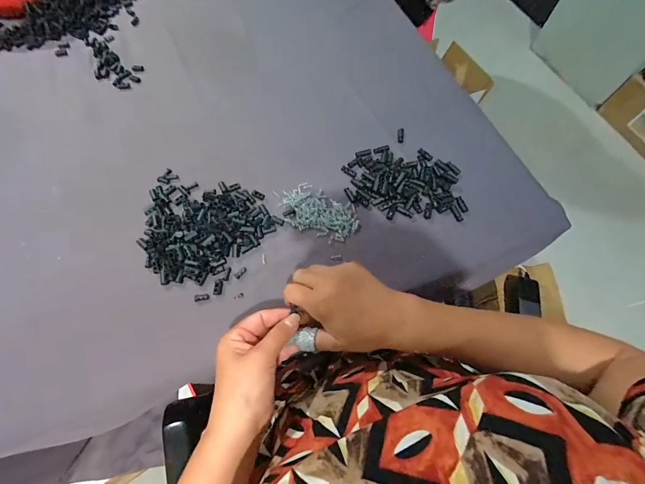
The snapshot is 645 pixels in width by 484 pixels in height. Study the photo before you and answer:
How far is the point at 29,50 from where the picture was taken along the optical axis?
604 millimetres

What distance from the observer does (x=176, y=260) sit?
0.400 m

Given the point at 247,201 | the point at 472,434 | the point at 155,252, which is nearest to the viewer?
the point at 472,434

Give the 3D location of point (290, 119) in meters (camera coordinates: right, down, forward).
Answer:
(-0.061, -0.236, 0.607)

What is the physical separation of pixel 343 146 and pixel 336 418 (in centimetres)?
43.9

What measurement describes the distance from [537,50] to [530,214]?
6.450 feet

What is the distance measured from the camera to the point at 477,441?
19.7 centimetres

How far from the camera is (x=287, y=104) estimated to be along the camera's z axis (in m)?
0.610

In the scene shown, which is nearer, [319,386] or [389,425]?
[389,425]

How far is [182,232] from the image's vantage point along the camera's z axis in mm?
406

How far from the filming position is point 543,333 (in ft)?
1.001

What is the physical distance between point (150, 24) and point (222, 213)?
1.662 ft

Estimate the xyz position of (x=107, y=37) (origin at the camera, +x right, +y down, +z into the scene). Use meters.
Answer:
(-0.422, -0.401, 0.616)

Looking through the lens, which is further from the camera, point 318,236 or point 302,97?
point 302,97

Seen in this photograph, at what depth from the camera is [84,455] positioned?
0.624 metres

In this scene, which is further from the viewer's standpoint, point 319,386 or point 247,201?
point 247,201

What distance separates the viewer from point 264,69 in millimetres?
615

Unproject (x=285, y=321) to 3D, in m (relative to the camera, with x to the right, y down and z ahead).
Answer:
(-0.038, 0.081, 0.321)

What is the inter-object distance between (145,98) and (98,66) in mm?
112

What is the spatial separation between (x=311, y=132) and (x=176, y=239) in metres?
0.324

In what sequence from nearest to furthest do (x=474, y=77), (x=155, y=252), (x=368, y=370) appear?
(x=368, y=370) → (x=155, y=252) → (x=474, y=77)

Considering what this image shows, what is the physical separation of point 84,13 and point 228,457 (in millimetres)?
839

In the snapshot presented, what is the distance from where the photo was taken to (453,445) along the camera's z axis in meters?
0.202
